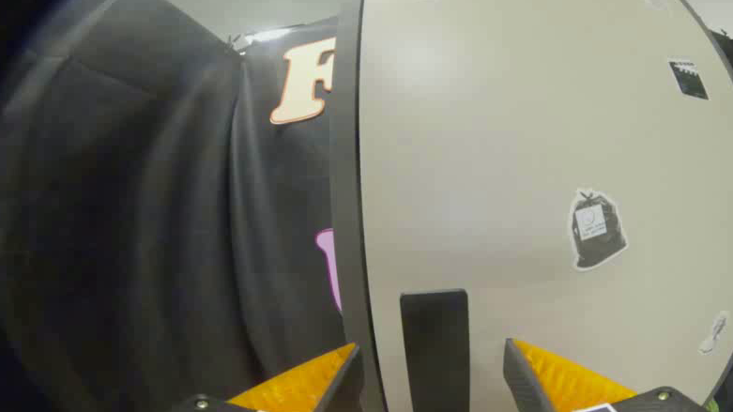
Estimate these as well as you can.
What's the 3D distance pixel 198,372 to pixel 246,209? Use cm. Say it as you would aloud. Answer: forty-seven centimetres
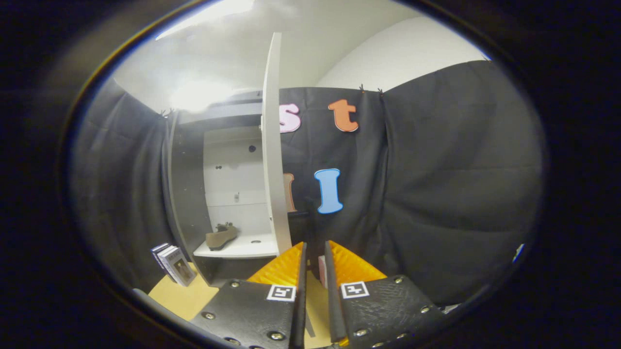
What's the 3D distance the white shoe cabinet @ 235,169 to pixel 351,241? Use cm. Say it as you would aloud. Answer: eighty-seven centimetres
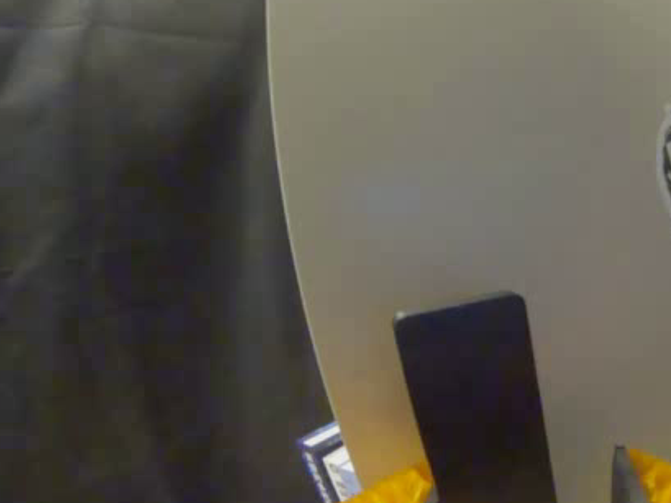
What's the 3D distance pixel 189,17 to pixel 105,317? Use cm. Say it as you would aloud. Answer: fifty-four centimetres
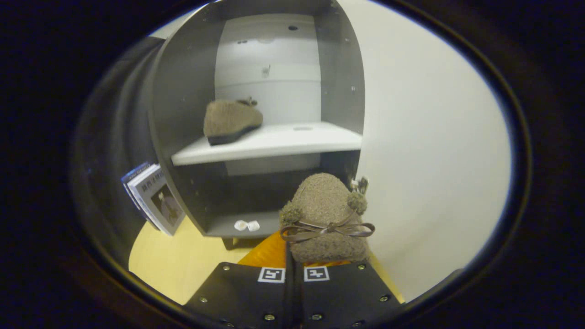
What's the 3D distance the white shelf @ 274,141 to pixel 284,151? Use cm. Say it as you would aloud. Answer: three centimetres
